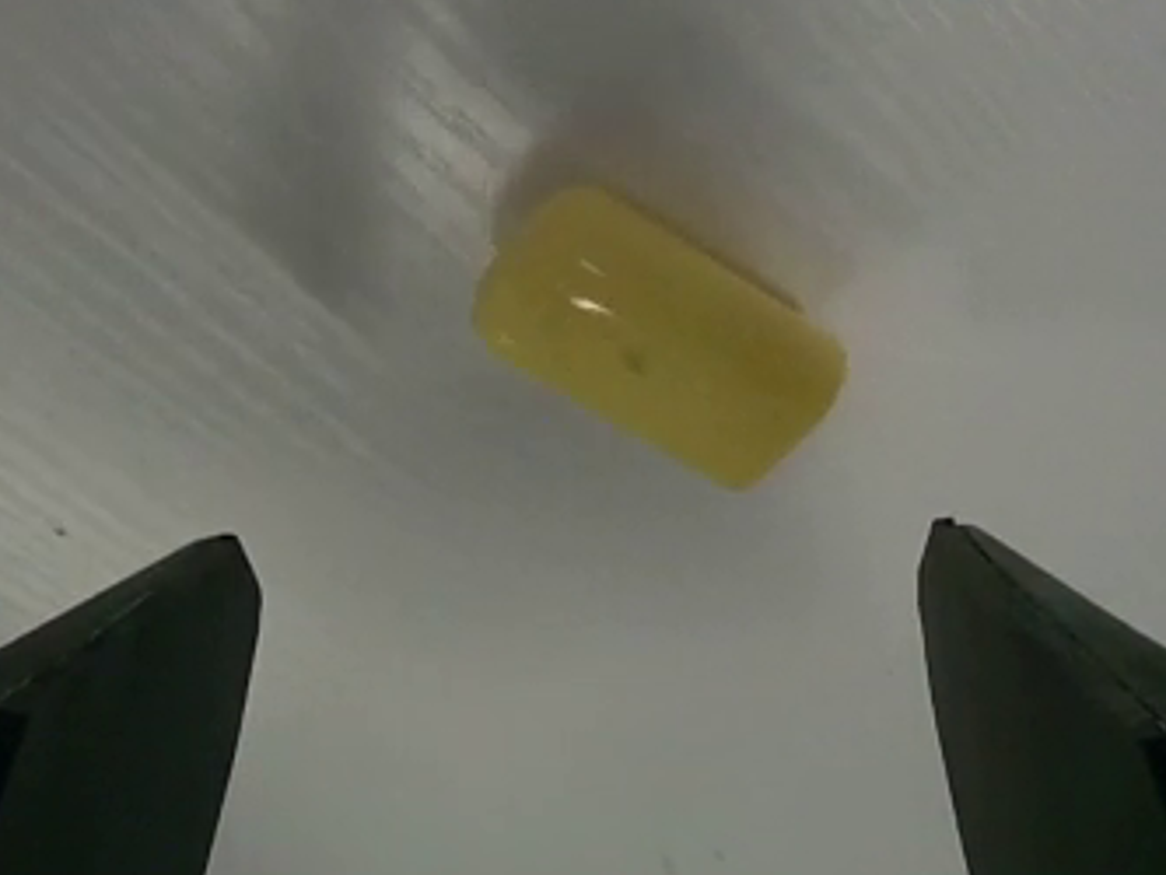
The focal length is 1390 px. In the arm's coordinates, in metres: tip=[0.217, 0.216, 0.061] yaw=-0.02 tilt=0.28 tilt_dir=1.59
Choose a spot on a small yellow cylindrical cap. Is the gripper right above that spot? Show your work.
Small yellow cylindrical cap: at (663, 330)
Going straight down, the gripper lands at: (595, 374)
Error right in the image: about 0.009 m
Error up in the image: about 0.017 m
Image right, in the arm's axes = (cos(yaw), sin(yaw)) = (cos(-0.02), sin(-0.02)) = (1.000, -0.020)
Image up, in the arm's axes = (-sin(yaw), cos(yaw)) = (0.020, 1.000)
Move = error right * image right + error up * image up = 0.009 * (1.000, -0.020) + 0.017 * (0.020, 1.000) = (0.009, 0.017) m
New position = tip + move = (0.217, 0.216) + (0.009, 0.017) = (0.226, 0.233) m
Distance to move = sqrt(0.009^2 + 0.017^2) = 0.019 m
Lined up (within 0.02 m)? 0.019 < 0.02, so yes
